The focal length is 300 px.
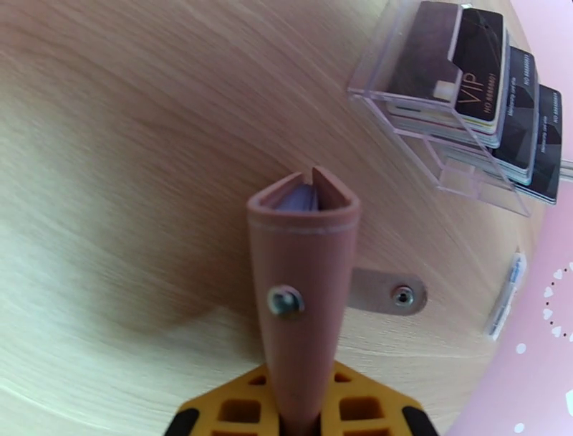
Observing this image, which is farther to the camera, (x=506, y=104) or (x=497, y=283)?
(x=497, y=283)

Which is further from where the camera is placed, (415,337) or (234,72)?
(415,337)

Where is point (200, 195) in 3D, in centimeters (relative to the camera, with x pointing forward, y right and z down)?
(10.2, -3.3, -1.0)

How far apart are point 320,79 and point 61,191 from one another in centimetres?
11.0

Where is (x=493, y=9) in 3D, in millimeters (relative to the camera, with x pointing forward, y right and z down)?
(209, 228, -248)

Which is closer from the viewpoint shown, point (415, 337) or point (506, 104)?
point (506, 104)

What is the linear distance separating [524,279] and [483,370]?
0.185 meters

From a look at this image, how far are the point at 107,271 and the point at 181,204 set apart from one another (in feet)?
0.120

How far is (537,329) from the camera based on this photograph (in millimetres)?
420

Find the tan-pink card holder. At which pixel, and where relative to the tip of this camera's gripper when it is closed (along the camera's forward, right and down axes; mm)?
(301, 287), offset (-40, -1, -39)

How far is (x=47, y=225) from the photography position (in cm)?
7.3

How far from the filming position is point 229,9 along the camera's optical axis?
89mm

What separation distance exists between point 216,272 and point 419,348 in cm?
18.6

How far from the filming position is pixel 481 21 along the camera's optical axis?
106 millimetres

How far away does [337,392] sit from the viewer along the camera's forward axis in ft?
0.229

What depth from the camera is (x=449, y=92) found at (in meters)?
0.110

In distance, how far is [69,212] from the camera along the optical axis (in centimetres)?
7.7

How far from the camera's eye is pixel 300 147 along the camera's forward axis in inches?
4.70
